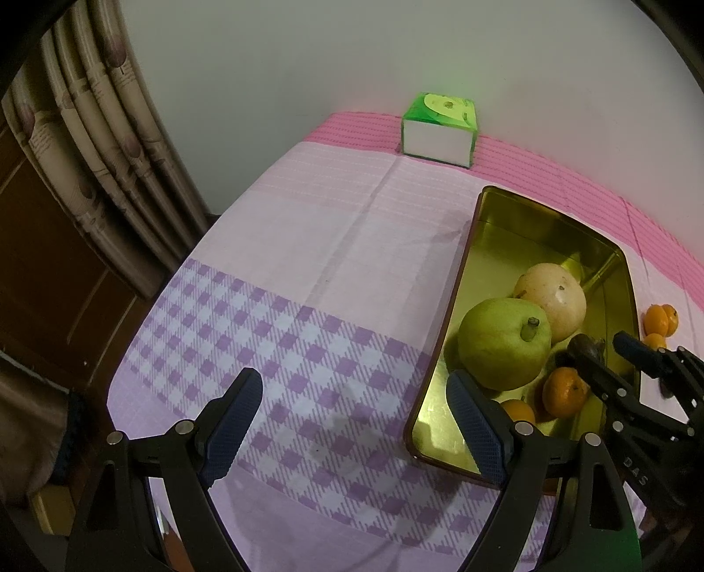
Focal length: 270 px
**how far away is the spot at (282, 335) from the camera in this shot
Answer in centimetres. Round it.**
21

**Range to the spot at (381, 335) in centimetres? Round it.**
20

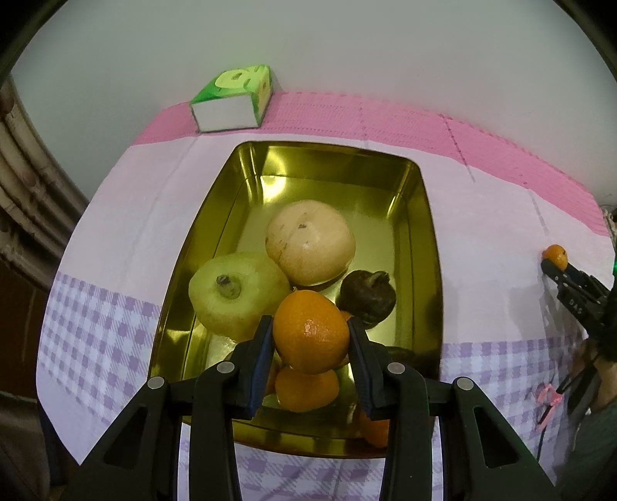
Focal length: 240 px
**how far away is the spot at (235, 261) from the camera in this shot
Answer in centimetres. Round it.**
13

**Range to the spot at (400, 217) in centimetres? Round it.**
22

